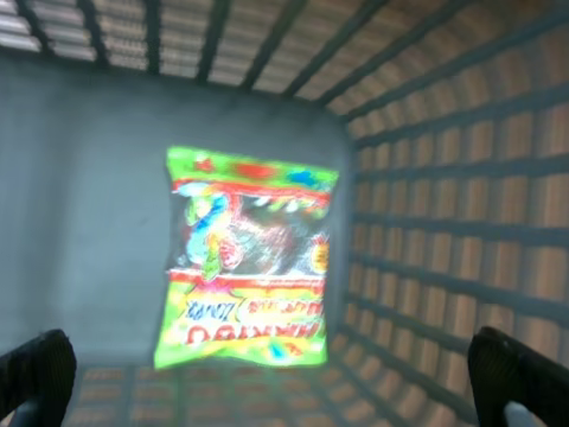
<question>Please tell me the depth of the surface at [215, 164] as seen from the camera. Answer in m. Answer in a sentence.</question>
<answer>The surface at [215, 164] lies at roughly 0.312 meters from the camera.</answer>
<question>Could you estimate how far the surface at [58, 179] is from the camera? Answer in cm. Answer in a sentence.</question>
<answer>The range from the camera to the surface at [58, 179] is 28.7 centimeters.</answer>
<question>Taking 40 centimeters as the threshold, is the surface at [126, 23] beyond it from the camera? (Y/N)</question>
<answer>N</answer>
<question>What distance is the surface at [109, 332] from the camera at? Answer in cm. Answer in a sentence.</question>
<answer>The surface at [109, 332] has a depth from the camera of 30.0 centimeters.</answer>
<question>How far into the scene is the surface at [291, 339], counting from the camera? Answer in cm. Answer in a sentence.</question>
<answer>In this image, the depth of the surface at [291, 339] is roughly 31.6 centimeters.</answer>
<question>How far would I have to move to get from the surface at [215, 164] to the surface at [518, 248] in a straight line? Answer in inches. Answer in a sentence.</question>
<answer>The straight-line distance between the surface at [215, 164] and the surface at [518, 248] is 8.6 inches.</answer>
